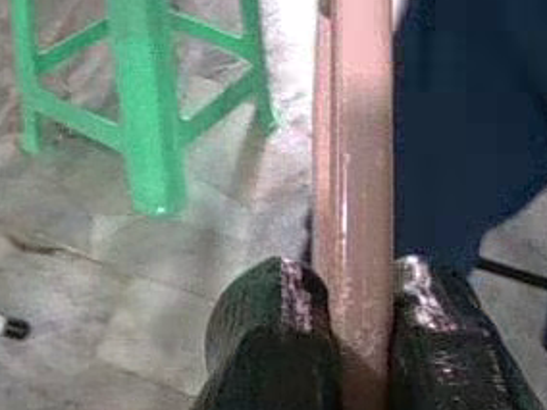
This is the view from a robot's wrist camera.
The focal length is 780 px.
What's the z-distance of the spot at x=26, y=256 from the camera? Use mm.
1079 millimetres

What's the camera's distance to the spot at x=230, y=170? Use mm.
1223 millimetres

closer one? the spot at x=366, y=141 / the spot at x=0, y=256
the spot at x=366, y=141

Need to know the nearer one: the spot at x=62, y=114 or the spot at x=299, y=364.
the spot at x=299, y=364

How much distance separates the camera from the spot at x=355, y=260? Use mm.
83 millimetres

